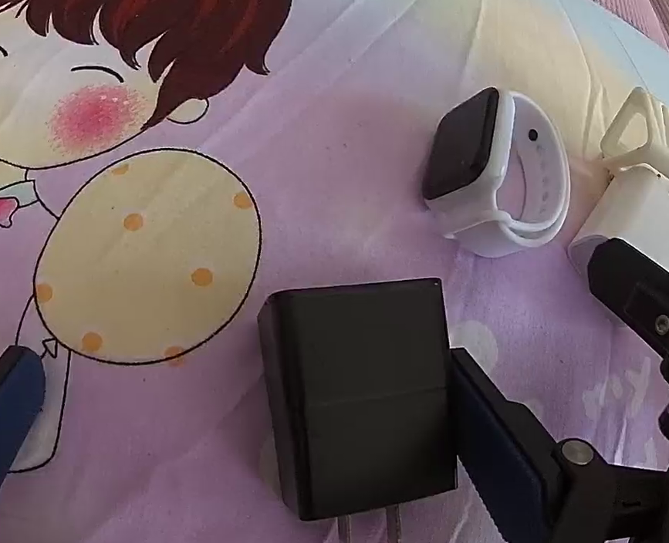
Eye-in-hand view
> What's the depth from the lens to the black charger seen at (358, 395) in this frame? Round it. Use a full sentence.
Measured from the camera, the black charger seen at (358, 395) is 10 centimetres away.
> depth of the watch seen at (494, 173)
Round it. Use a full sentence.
The camera sees the watch seen at (494, 173) at a depth of 12 centimetres.
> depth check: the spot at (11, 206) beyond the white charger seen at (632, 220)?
nope
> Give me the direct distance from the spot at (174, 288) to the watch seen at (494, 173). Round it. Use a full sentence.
A string stretched from the spot at (174, 288) to the watch seen at (494, 173) would measure 9 centimetres.
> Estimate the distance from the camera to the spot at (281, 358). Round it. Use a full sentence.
Seen from the camera, the spot at (281, 358) lies at a depth of 10 centimetres.
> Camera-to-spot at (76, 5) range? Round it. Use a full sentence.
The range from the camera to the spot at (76, 5) is 14 centimetres.
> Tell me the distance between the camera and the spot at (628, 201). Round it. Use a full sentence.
The distance from the camera to the spot at (628, 201) is 14 centimetres.
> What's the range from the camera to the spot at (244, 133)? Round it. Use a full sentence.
The distance between the lens and the spot at (244, 133) is 14 centimetres.
